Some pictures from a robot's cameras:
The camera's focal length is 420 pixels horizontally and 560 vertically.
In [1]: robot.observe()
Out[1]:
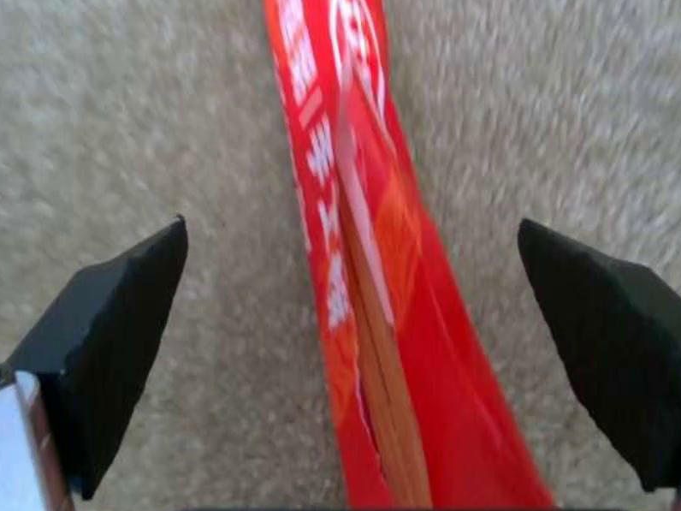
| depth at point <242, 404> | 14.9 cm. |
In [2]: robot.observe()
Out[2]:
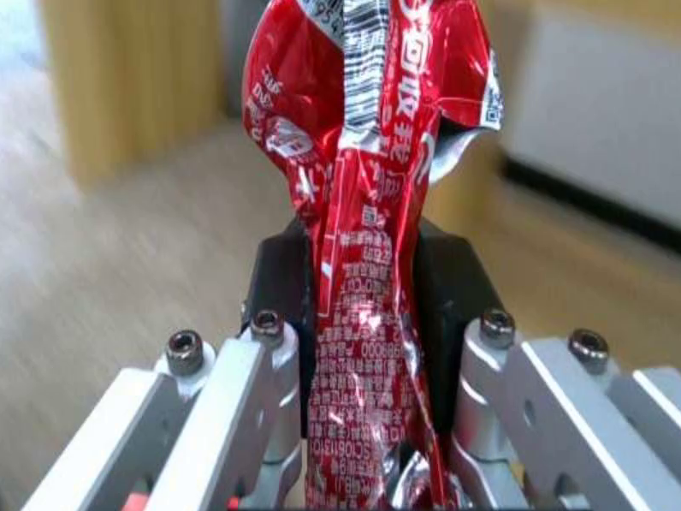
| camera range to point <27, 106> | 106.3 cm. |
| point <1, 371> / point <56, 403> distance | 9.6 cm. |
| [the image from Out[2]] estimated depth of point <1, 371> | 54.1 cm. |
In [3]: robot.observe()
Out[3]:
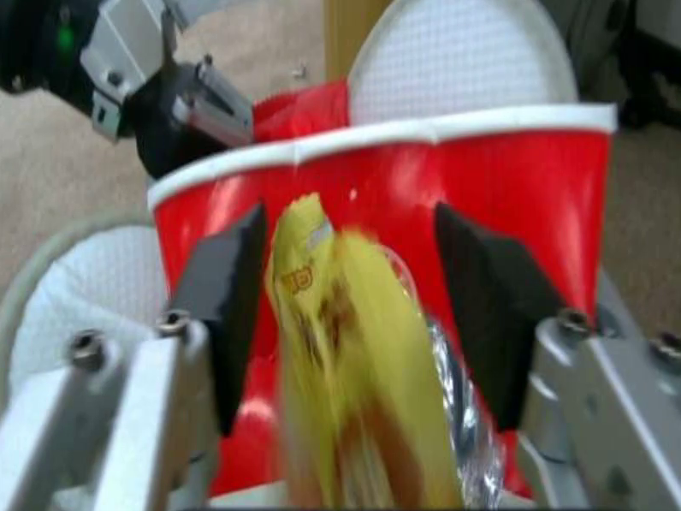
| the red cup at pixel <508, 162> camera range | 13.8 cm. |
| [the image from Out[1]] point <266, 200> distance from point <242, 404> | 5.9 cm. |
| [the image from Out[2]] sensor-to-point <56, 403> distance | 52.3 cm. |
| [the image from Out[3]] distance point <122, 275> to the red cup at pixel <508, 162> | 13.8 cm. |
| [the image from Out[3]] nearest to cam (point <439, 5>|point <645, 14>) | Point <439, 5>. |
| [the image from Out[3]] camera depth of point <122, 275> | 14.8 cm. |
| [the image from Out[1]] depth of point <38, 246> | 16.4 cm. |
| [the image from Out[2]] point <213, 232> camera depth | 79.7 cm. |
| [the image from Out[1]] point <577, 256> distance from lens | 10.2 cm. |
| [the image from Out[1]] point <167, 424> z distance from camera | 14.9 cm. |
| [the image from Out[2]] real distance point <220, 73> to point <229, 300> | 48.1 cm. |
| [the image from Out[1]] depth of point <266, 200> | 16.5 cm. |
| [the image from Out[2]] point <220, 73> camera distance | 96.2 cm. |
